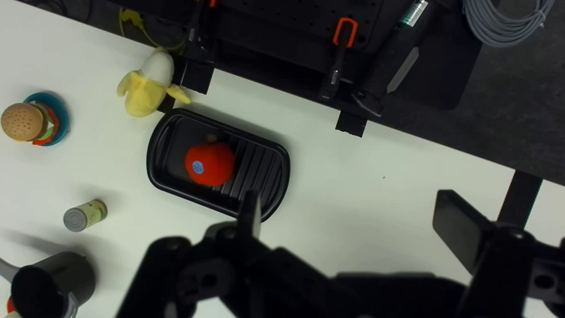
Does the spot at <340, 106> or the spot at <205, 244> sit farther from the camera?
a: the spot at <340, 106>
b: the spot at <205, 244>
a
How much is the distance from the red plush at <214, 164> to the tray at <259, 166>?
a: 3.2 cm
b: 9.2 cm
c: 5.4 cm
b
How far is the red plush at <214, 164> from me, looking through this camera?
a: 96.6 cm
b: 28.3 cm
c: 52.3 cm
c
